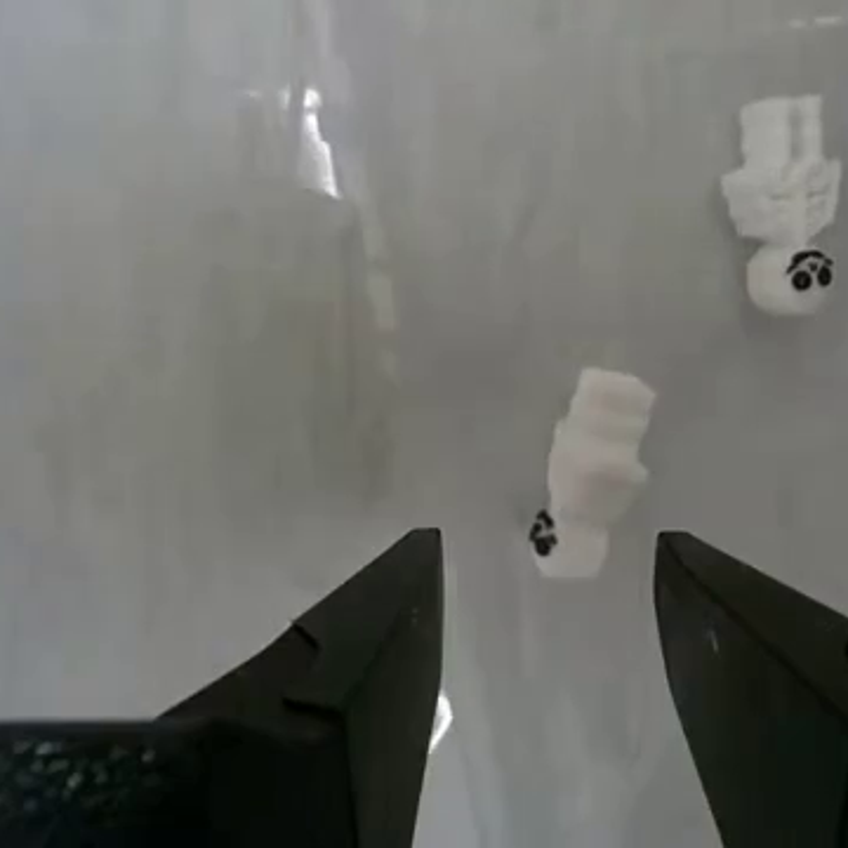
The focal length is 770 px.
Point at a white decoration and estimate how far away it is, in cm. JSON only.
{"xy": [783, 189], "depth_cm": 12.8}
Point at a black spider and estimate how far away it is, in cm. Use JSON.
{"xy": [809, 272], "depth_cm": 12.6}
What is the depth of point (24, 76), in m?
0.10
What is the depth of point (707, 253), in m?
0.13
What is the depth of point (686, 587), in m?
0.09
